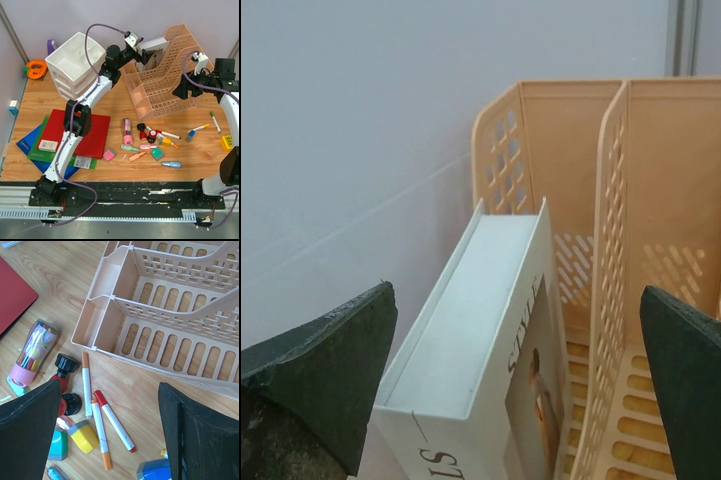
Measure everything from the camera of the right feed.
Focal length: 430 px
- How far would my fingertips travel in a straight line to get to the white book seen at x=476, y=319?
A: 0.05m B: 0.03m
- A
